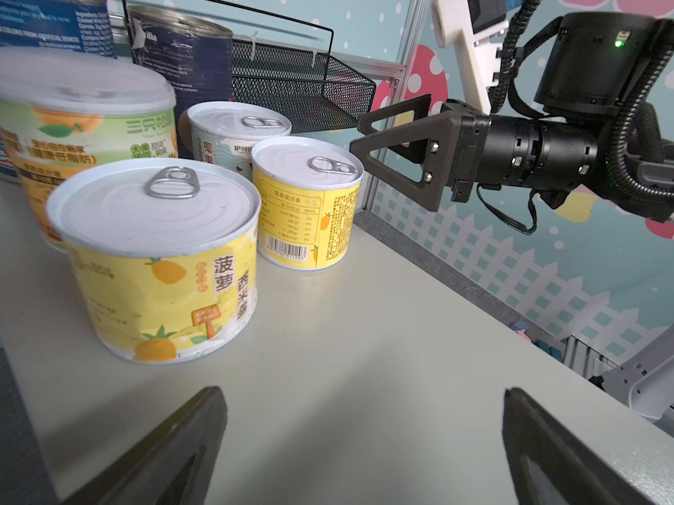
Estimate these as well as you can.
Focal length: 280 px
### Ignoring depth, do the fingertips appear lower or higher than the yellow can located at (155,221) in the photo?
Lower

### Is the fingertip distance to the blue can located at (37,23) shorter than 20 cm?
No

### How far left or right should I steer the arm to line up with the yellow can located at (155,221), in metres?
Left: 0.080 m

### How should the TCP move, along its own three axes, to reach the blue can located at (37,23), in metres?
Left: 0.177 m, up: 0.119 m, forward: 0.131 m

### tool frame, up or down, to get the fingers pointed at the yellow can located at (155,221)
Up

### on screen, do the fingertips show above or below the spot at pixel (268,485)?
Above

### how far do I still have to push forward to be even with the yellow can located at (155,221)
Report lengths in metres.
0.043 m

